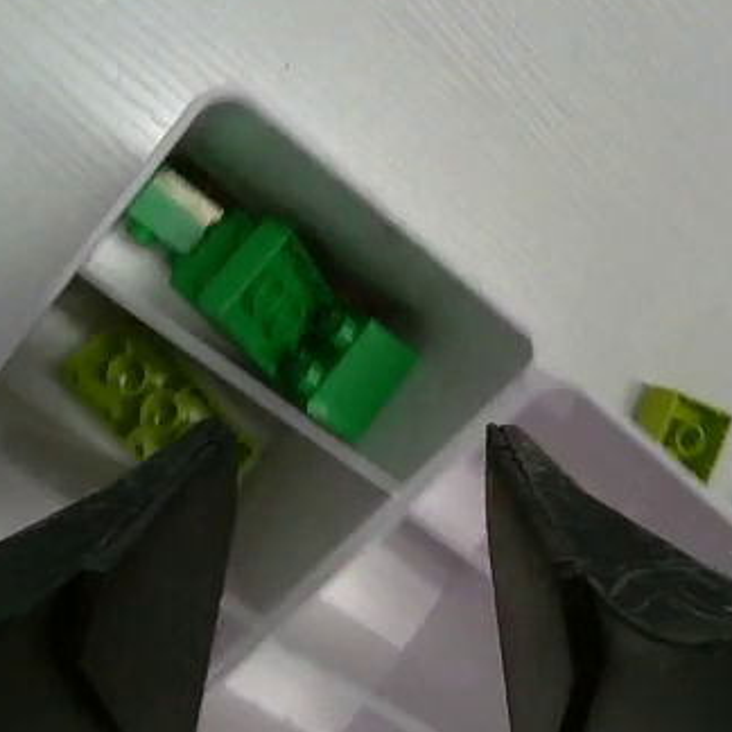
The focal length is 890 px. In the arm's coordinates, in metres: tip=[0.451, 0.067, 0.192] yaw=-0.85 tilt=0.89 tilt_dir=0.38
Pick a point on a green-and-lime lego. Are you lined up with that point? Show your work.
Green-and-lime lego: pixel (690, 425)
Going straight down, the gripper lands at: (266, 397)
Gap right in the picture: about 0.196 m
Gap up in the picture: about -0.032 m
Picture right, in the arm's axes = (cos(yaw), sin(yaw)) = (cos(-0.85), sin(-0.85)) = (0.660, -0.751)
Picture up, in the arm's axes = (-sin(yaw), cos(yaw)) = (0.751, 0.660)
Move = gap right * picture right + gap up * picture up = 0.196 * (0.660, -0.751) + (-0.032) * (0.751, 0.660) = (0.105, -0.168) m
Target = tip + move = (0.451, 0.067) + (0.105, -0.168) = (0.556, -0.101) m
Length of the move = sqrt(0.105^2 + (-0.168)^2) = 0.198 m
Lined up (within 0.02 m)? 0.198 >= 0.02, so no
